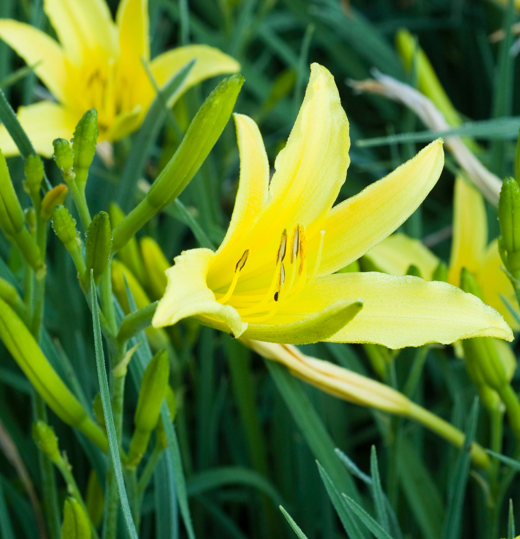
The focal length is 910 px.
> Checking: how far is the pointed green bud at (x=185, y=157) from my camera right now?
(1) 0.251 m (2) 0.537 m
1
> In this picture, how far from the camera is the yellow petal at (x=399, y=309)?
(1) 0.499 m (2) 0.992 m (3) 1.972 m (4) 0.251 m
4
> how far away is the spot at (x=313, y=215) from the yellow petal at (x=399, y=309)
(1) 0.039 m (2) 0.022 m (3) 0.066 m
1
> Measure the straight-line distance from the spot at (x=304, y=411) to the yellow daylily flower at (x=317, y=244).
(1) 0.044 m (2) 0.072 m
2
> How far does the camera sit from the yellow daylily flower at (x=317, y=244)?
(1) 0.096 m (2) 0.271 m (3) 0.455 m (4) 0.161 m
2
> Could you estimate how far the spot at (x=245, y=395) is from the camera?
(1) 0.381 m (2) 0.554 m (3) 0.807 m
1
> How far off is the spot at (x=304, y=411) from whoever took this picture?
(1) 1.183 m (2) 0.315 m (3) 0.611 m
2
